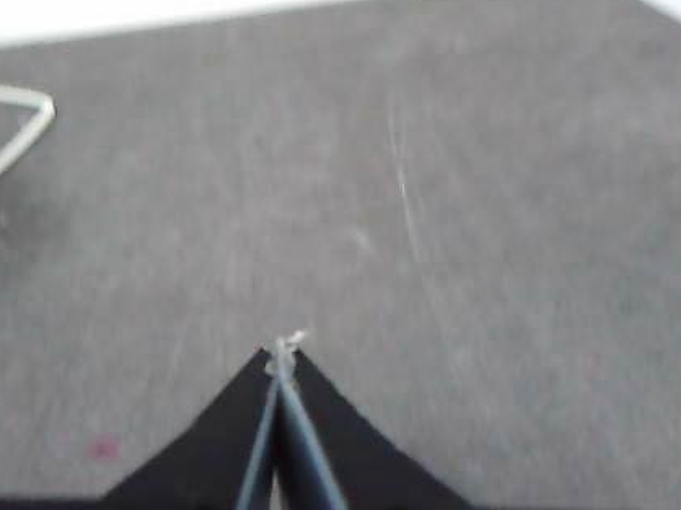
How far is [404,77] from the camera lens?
57.4 cm

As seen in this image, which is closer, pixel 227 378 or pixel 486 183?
pixel 227 378

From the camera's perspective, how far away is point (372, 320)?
1.136ft

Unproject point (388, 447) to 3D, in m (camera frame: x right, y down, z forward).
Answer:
(0.006, 0.025, 0.096)

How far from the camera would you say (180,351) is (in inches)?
13.19

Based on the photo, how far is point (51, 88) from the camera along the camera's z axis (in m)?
0.596

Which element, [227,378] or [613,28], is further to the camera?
[613,28]

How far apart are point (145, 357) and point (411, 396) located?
0.120m

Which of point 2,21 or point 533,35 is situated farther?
point 2,21

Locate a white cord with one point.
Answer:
(2, 163)

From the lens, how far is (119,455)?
28.8cm

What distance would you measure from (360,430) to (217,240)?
31.5 cm

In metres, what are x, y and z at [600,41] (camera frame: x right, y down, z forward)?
(0.212, -0.175, 0.611)

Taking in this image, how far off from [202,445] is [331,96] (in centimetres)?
48.4

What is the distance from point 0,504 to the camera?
0.057 metres

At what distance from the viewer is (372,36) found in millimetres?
653

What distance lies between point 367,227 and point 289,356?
0.939 ft

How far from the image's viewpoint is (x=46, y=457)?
0.289 metres
